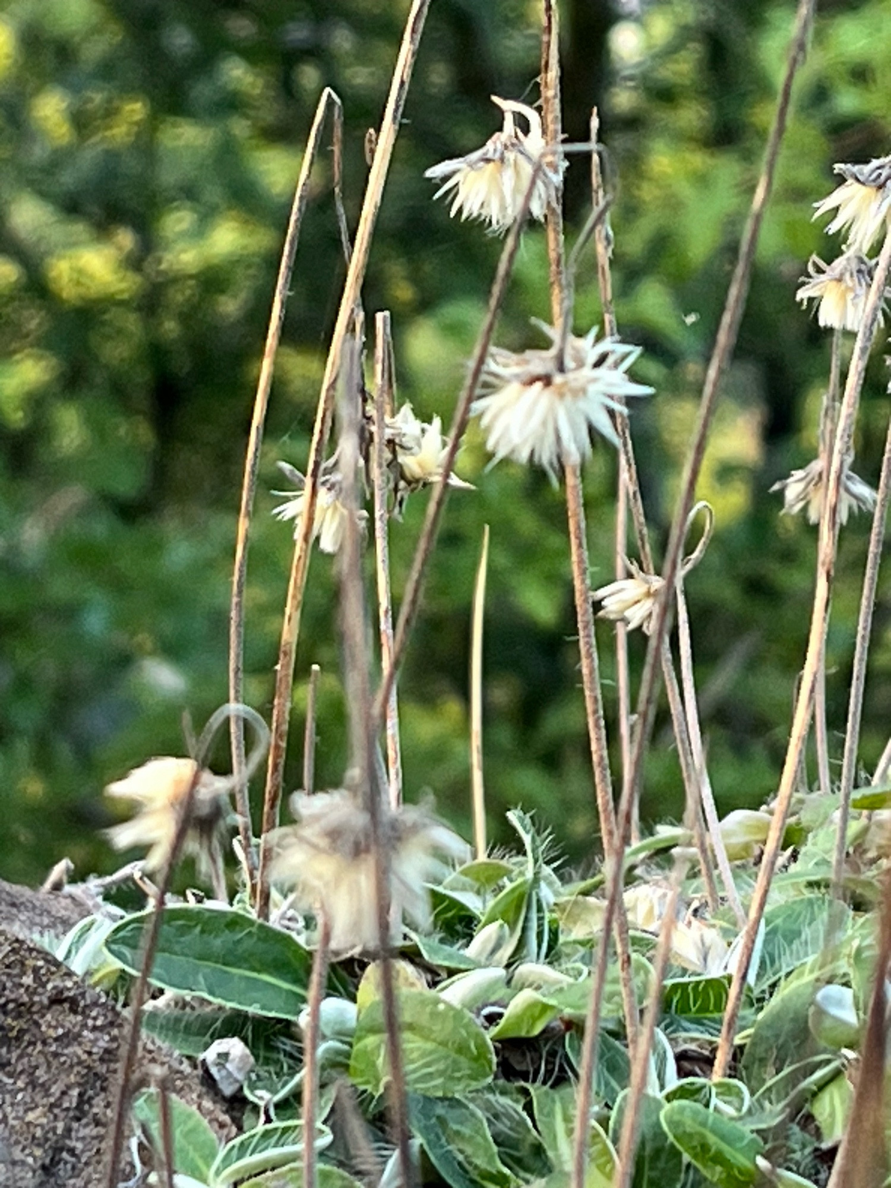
Say the depth of the fluffy seed puff @ <348, 862>. Give it in millimetres. A rough figure will do. Answer in a sentence.

The distance between the lens and the fluffy seed puff @ <348, 862> is 279 millimetres.

Say the depth of the dry plant stem @ <253, 473>. Give it in millimetres. A rough figure will do. Answer in a sentence.

The distance between the lens and the dry plant stem @ <253, 473> is 388 millimetres.

Say the depth of the green leaf @ <220, 957>. Give it in millimetres. A rough figure will do. Answer in a sentence.

The distance between the lens and the green leaf @ <220, 957> is 357 millimetres.

